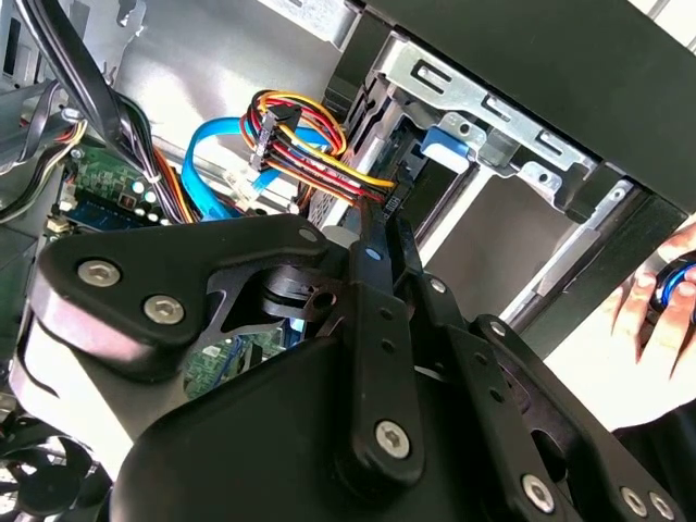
From where the picture was taken, the surface at [385, 85] is about 19.9 centimetres away.
The range from the camera to the surface at [525, 246] is 20.3 centimetres.
Looking at the surface at [299, 147] and the surface at [227, 74], the camera sits closer to the surface at [299, 147].
The direct distance between the surface at [447, 369] and the surface at [525, 246] works out to 12.8 centimetres.
From the viewpoint of this photo, the surface at [447, 369] is 9.6 centimetres away.
The photo places the surface at [626, 399] at a depth of 41.1 centimetres.
The z-distance from the camera to the surface at [232, 352] is 36.6 centimetres.
